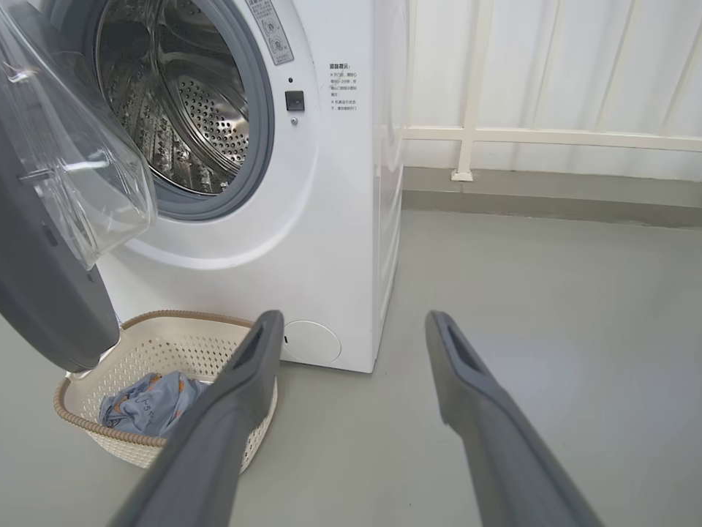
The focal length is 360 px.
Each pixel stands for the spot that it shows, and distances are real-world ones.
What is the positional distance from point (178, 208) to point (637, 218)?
47.78 inches

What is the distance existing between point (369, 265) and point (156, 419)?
375 millimetres

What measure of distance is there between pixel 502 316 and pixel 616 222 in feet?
2.054

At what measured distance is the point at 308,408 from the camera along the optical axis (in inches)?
22.87

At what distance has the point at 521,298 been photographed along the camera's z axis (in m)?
0.805

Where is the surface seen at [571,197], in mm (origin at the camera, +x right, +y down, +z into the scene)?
(653, -198, 1095)

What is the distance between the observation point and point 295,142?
0.429 metres

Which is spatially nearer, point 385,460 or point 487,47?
point 385,460

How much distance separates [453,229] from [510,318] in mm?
396

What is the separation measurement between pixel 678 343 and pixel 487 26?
0.892m

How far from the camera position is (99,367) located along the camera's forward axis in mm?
521

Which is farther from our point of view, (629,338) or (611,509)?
(629,338)

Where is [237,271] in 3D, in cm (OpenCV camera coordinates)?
(-17.0, 1.1, 54.1)

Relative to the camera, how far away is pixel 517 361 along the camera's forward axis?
2.132 feet

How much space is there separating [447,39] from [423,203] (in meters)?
0.484

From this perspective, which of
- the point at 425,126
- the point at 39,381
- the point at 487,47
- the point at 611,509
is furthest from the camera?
the point at 425,126

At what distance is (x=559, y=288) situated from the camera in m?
0.829

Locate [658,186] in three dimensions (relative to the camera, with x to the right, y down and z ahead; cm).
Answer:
(95.1, -23.9, 113.0)

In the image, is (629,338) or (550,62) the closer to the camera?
(629,338)

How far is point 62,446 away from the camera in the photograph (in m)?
0.530

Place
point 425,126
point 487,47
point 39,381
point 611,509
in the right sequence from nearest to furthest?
point 611,509 < point 39,381 < point 487,47 < point 425,126

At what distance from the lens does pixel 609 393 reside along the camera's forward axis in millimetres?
587

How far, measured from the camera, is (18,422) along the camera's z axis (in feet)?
1.850
